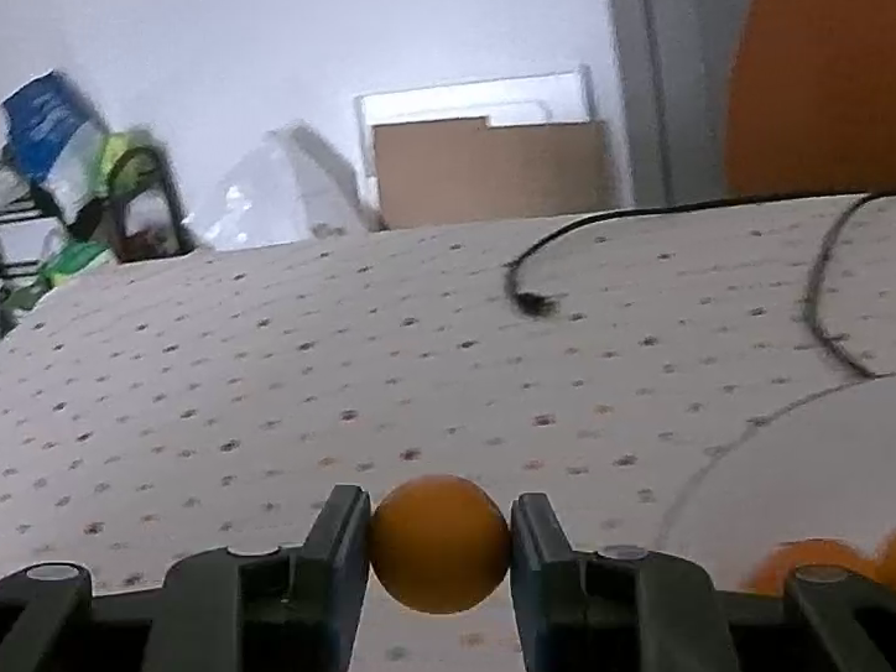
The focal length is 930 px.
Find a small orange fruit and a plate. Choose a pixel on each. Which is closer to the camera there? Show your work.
Small orange fruit: at (436, 530), depth ≈ 12.4 cm
Plate: at (849, 463), depth ≈ 28.3 cm
Compare the depths: 12.4 < 28.3
Closer to the camera: small orange fruit
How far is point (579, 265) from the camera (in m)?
0.506
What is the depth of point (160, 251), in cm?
196.9
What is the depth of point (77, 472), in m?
0.412
